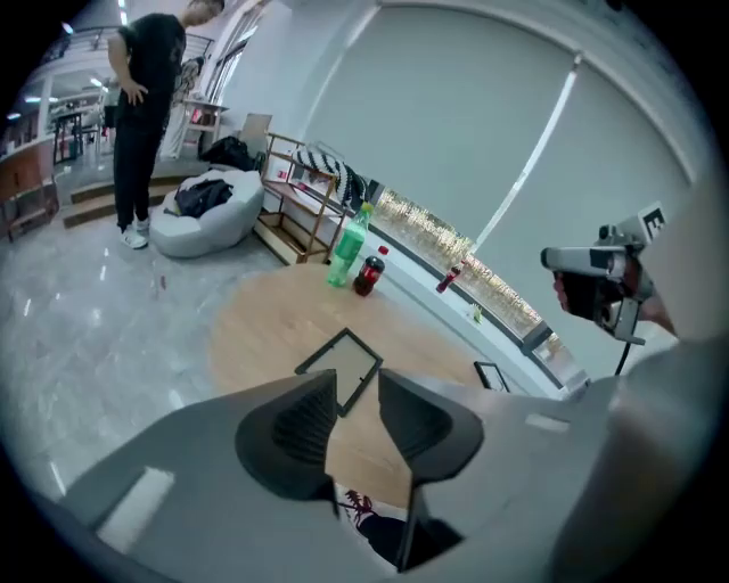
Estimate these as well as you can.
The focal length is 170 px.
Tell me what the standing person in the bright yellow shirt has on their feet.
White shoes, but the shirt is dark, not yellow.

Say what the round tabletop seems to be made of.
It seems to be made of light-coloured wood.

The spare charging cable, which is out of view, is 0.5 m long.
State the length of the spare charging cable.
0.5 m

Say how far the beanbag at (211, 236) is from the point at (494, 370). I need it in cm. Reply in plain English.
Somewhere around 162.0 centimeters.

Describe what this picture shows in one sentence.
A gripper with two dark jaws points toward a round wooden table holding bottles and an empty-looking dark frame, in a bright room where a person in dark clothes stands at the left.

